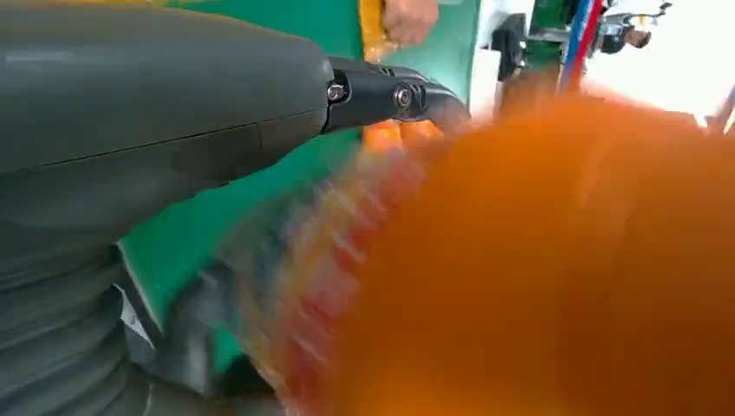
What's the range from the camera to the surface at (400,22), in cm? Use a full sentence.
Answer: From the lens, the surface at (400,22) is about 45.4 cm away.
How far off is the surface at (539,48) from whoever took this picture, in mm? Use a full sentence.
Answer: The distance between the lens and the surface at (539,48) is 2139 mm.
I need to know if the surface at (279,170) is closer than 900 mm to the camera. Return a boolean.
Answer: true
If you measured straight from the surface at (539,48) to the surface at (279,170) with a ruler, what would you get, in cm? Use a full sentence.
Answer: The surface at (279,170) lies at a distance from the surface at (539,48) of about 222.5 cm.
